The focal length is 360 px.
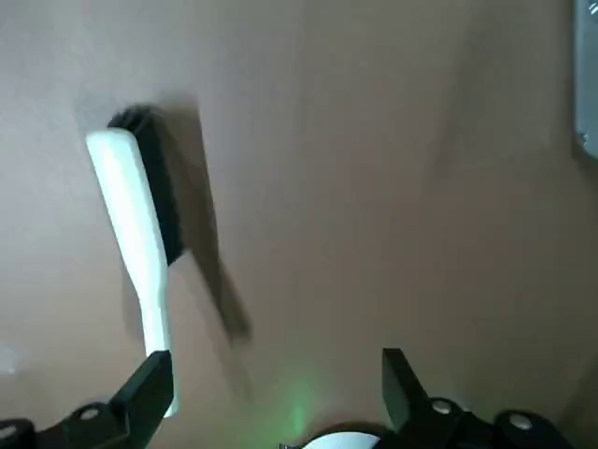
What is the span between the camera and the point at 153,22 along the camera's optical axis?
28.2cm

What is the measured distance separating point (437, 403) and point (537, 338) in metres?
0.407

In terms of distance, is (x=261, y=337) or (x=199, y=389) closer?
(x=261, y=337)

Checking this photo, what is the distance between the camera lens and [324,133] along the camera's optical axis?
31.8 cm

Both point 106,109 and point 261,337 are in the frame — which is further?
point 261,337

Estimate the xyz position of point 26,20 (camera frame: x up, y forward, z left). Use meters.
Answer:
(0.162, 0.283, 0.215)

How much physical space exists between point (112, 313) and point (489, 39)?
460 millimetres

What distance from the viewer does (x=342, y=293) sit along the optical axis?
39.5cm

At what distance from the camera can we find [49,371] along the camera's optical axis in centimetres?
45.8

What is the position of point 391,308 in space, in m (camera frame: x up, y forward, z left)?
(-0.091, 0.402, -0.101)

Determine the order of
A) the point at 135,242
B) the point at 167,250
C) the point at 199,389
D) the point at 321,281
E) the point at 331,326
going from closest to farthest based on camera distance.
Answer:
the point at 135,242, the point at 167,250, the point at 321,281, the point at 331,326, the point at 199,389

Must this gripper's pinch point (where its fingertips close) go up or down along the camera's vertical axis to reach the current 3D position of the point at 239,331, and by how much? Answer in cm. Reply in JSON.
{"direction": "down", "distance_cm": 6.8}

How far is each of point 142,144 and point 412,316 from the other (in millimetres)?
328

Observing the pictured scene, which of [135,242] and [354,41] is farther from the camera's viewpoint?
[135,242]

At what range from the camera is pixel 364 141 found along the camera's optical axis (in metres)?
0.320

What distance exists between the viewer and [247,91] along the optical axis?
0.303 m

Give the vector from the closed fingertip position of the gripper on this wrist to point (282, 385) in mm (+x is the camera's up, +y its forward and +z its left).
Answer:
(-149, 305, 14)

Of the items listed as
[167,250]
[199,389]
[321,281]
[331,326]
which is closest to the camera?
[167,250]

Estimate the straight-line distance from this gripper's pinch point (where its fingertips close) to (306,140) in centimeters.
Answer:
21.1

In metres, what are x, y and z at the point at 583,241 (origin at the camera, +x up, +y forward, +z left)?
(-0.016, 0.360, -0.284)

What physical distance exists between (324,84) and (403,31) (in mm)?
72

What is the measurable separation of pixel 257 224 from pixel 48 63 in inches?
8.71

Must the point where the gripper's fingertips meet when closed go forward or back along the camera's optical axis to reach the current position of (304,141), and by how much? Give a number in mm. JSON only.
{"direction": "forward", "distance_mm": 166}

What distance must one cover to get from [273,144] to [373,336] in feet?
0.816

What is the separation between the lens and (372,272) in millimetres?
382

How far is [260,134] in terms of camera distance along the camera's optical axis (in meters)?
0.319

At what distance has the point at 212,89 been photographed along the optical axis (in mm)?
303
